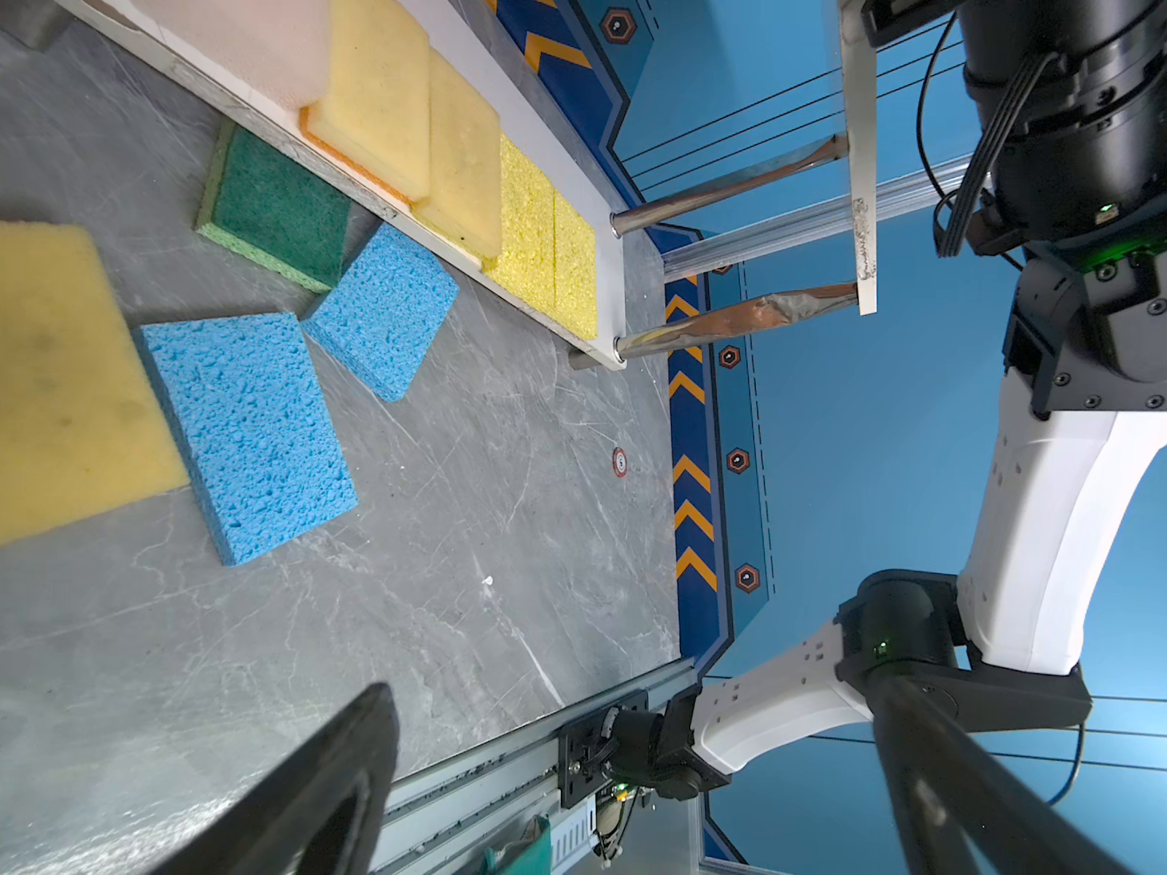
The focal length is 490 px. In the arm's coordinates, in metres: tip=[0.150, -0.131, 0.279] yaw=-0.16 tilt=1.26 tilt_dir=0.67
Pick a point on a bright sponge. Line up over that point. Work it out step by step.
Bright sponge: pixel (230, 369)
Spot straight below the gripper: (37, 656)
Error right in the picture ≈ 0.034 m
Error up in the picture ≈ 0.133 m
Picture right, in the arm's axes = (cos(yaw), sin(yaw)) = (cos(-0.16), sin(-0.16)) = (0.987, -0.159)
Picture up, in the arm's axes = (-sin(yaw), cos(yaw)) = (0.159, 0.987)
Move = error right · picture right + error up · picture up = 0.034 · (0.987, -0.159) + 0.133 · (0.159, 0.987) = (0.055, 0.126) m
Target = tip + move = (0.150, -0.131) + (0.055, 0.126) = (0.205, -0.005) m
Distance to move = √(0.055² + 0.126²) = 0.137 m
Already lined up (within 0.02 m)? 0.137 ≥ 0.02, so no
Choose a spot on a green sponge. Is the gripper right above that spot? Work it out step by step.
Green sponge: pixel (273, 214)
Spot straight below the gripper: (37, 656)
Error right in the picture ≈ 0.032 m
Error up in the picture ≈ 0.226 m
Picture right, in the arm's axes = (cos(yaw), sin(yaw)) = (cos(-0.16), sin(-0.16)) = (0.987, -0.159)
Picture up, in the arm's axes = (-sin(yaw), cos(yaw)) = (0.159, 0.987)
Move = error right · picture right + error up · picture up = 0.032 · (0.987, -0.159) + 0.226 · (0.159, 0.987) = (0.068, 0.218) m
Target = tip + move = (0.150, -0.131) + (0.068, 0.218) = (0.218, 0.087) m
Distance to move = √(0.068² + 0.218²) = 0.228 m
Lined up (within 0.02 m)? 0.228 ≥ 0.02, so no
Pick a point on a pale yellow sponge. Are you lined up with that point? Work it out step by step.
Pale yellow sponge: pixel (371, 117)
Spot straight below the gripper: (37, 656)
Error right in the picture ≈ 0.039 m
Error up in the picture ≈ 0.270 m
Picture right, in the arm's axes = (cos(yaw), sin(yaw)) = (cos(-0.16), sin(-0.16)) = (0.987, -0.159)
Picture up, in the arm's axes = (-sin(yaw), cos(yaw)) = (0.159, 0.987)
Move = error right · picture right + error up · picture up = 0.039 · (0.987, -0.159) + 0.270 · (0.159, 0.987) = (0.081, 0.260) m
Target = tip + move = (0.150, -0.131) + (0.081, 0.260) = (0.231, 0.129) m
Distance to move = √(0.081² + 0.260²) = 0.272 m
Lined up (within 0.02 m)? 0.272 ≥ 0.02, so no
